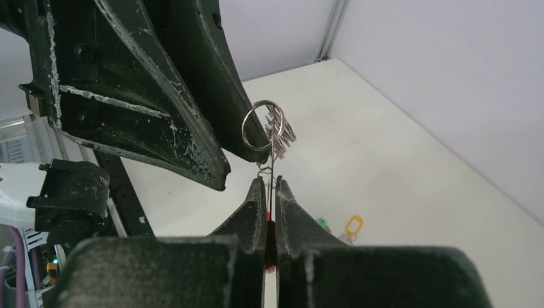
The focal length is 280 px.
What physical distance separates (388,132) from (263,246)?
71.4cm

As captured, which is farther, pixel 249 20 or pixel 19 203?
pixel 249 20

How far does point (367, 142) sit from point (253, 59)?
0.393m

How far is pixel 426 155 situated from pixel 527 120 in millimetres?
200

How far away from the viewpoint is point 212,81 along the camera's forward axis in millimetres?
144

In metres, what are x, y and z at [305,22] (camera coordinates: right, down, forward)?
(0.091, -0.383, 0.804)

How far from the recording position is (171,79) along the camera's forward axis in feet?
0.359

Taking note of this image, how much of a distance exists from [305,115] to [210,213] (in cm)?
34.8

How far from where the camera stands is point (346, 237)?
50.3cm

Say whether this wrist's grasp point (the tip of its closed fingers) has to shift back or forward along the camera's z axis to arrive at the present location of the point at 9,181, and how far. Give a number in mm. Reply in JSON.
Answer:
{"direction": "forward", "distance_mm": 144}

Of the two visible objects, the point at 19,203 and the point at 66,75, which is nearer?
the point at 66,75

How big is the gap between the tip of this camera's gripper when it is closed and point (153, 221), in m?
0.384

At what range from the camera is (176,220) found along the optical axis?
18.46 inches

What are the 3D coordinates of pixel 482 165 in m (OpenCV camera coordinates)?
(0.505, 0.027, 0.664)

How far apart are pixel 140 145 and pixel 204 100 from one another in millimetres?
41

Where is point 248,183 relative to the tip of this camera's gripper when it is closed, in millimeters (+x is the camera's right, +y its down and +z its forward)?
(-49, 40, 391)

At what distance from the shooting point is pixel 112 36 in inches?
4.47

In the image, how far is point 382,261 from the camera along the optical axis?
32 mm

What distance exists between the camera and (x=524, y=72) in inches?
21.44

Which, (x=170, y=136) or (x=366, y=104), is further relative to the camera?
(x=366, y=104)

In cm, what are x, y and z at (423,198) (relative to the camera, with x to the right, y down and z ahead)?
(32.3, 9.6, 59.5)

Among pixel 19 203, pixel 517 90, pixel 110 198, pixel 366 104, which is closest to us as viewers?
pixel 19 203

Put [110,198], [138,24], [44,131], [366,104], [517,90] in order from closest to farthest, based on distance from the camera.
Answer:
[138,24] < [110,198] < [44,131] < [517,90] < [366,104]

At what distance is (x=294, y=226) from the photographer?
0.086 m

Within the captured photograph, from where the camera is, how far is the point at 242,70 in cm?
79.4

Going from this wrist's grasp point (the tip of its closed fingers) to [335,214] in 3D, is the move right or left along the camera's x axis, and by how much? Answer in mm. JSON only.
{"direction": "right", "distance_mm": 118}

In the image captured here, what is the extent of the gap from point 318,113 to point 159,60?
630 mm
